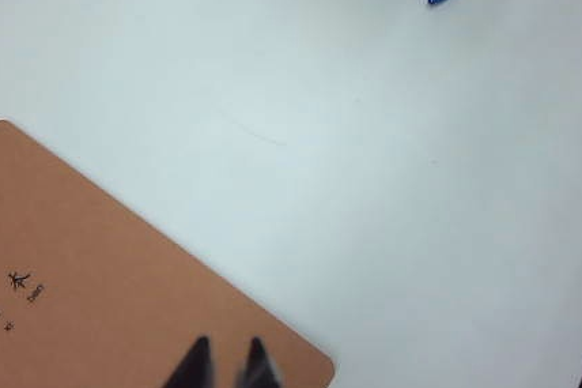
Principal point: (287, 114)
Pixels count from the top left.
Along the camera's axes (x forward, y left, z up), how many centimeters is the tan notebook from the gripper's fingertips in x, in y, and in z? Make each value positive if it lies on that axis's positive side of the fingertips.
(24.8, 13.7, -7.0)

